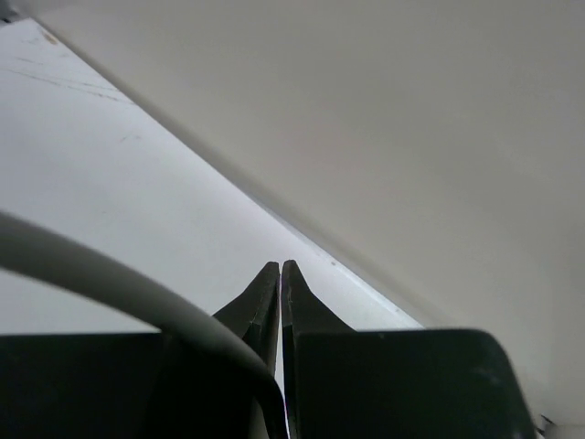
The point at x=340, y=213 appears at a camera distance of 52 centimeters.
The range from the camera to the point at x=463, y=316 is 52 centimeters.
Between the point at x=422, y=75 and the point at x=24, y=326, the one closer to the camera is the point at x=422, y=75.
